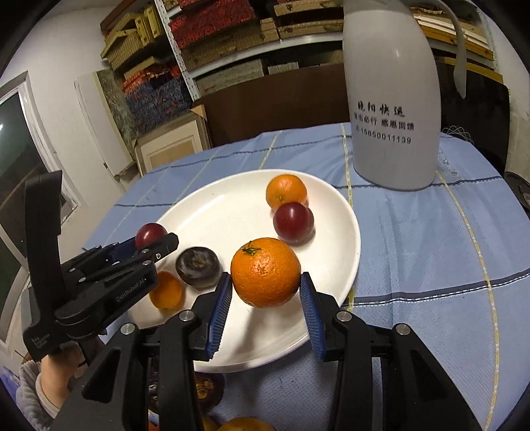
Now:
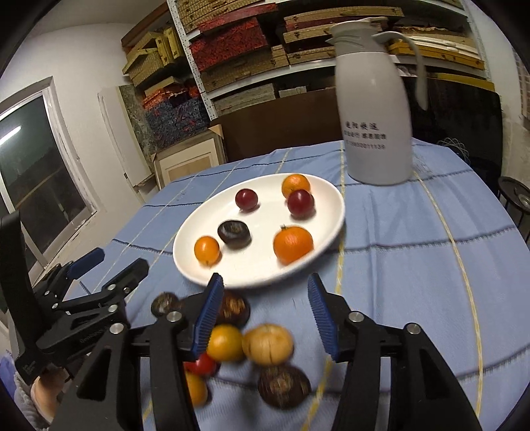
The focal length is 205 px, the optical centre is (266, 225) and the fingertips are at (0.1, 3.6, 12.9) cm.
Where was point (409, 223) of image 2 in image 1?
[440, 255]
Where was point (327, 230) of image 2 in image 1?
[334, 267]
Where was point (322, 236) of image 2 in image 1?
[328, 276]
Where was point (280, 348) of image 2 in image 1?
out of view
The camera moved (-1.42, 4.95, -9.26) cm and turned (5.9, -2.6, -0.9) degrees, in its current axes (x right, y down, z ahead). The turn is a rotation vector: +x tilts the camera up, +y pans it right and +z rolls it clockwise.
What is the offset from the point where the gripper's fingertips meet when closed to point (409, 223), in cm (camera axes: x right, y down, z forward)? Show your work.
Same point in image 1: (440, 255)
Lens distortion: too large to triangulate
Estimated depth ~ 22.7 cm
Right of the camera ~ 19.3 cm
Down from the camera ~ -0.3 cm
Offset = (right, down, depth) - fingertips = (19.3, -0.3, 22.7) - (0.1, 3.6, 12.9) = (19.2, -3.9, 9.8) cm
Between the fingers? no
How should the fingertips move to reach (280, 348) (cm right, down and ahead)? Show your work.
Same point in image 1: out of view, so can't triangulate
Estimated depth ~ 13.8 cm
Right of the camera ~ 1.0 cm
Down from the camera ~ 9.5 cm
Offset = (right, down, depth) - fingertips = (1.0, 9.5, 13.8) - (0.1, 3.6, 12.9) = (0.9, 5.9, 0.9) cm
Between the fingers? no
